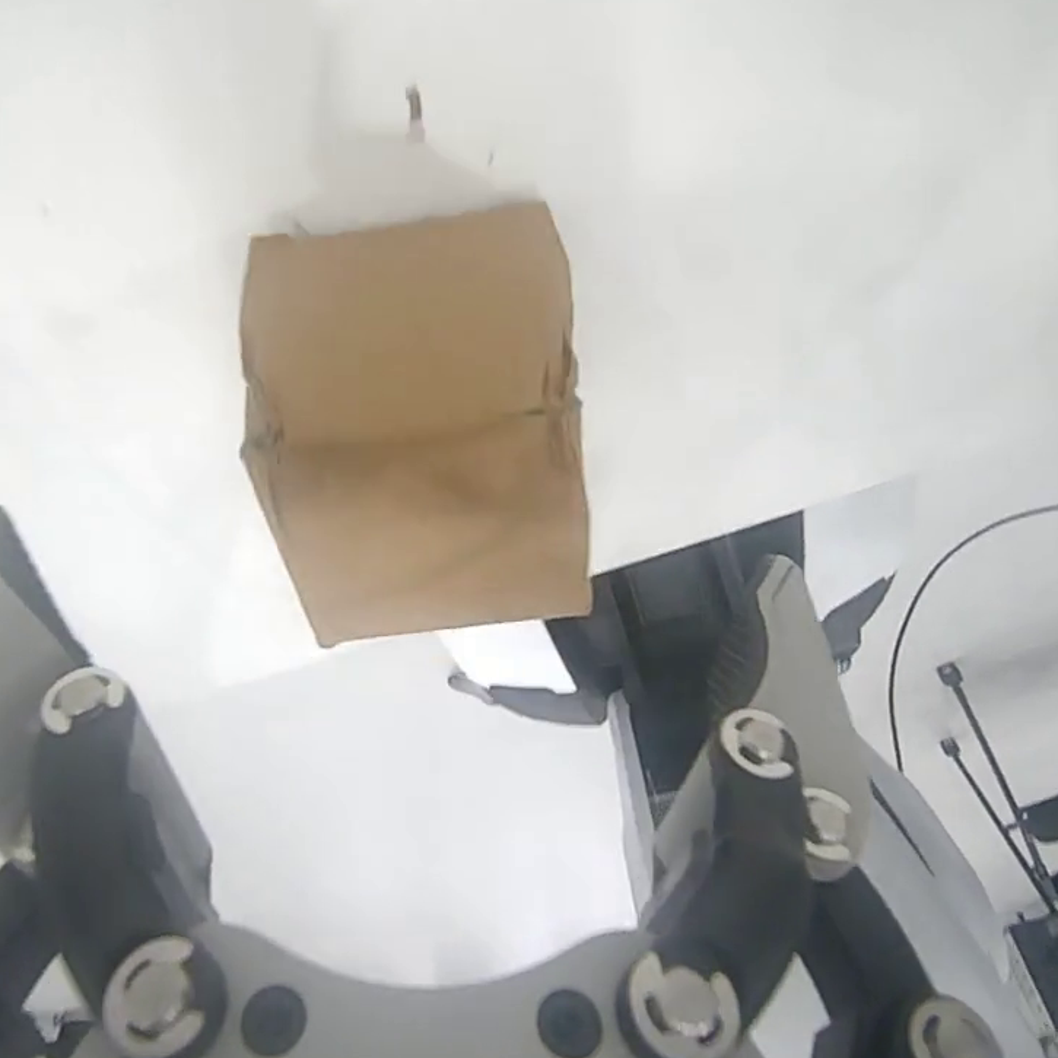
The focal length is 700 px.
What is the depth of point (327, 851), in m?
2.373
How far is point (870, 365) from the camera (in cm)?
24.2
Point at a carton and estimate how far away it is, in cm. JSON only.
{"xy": [415, 428], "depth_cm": 14.6}
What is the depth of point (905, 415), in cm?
26.1
